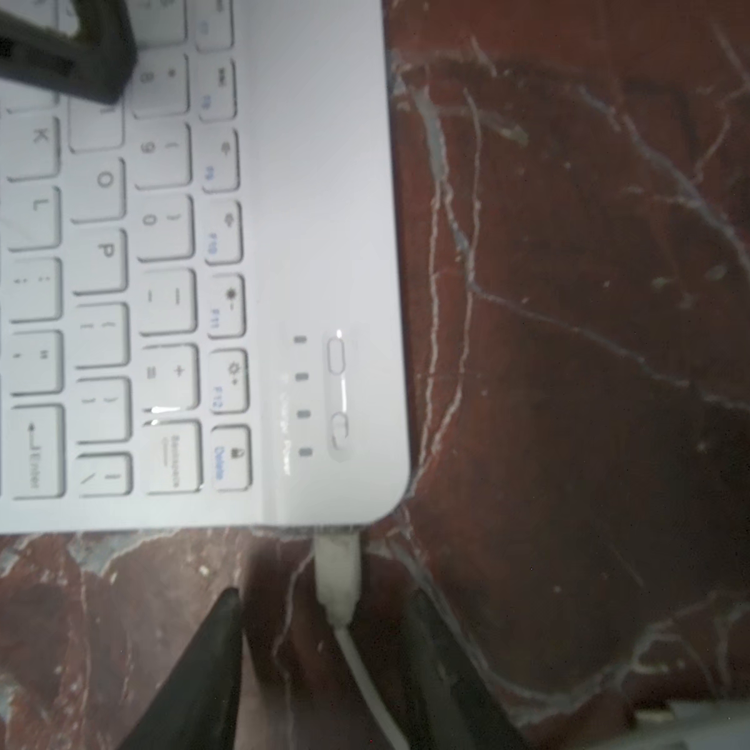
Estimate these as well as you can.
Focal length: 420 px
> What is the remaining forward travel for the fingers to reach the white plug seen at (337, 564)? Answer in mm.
Roughly 6 millimetres
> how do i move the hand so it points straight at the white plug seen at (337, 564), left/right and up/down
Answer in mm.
4 millimetres to the right, 7 millimetres up
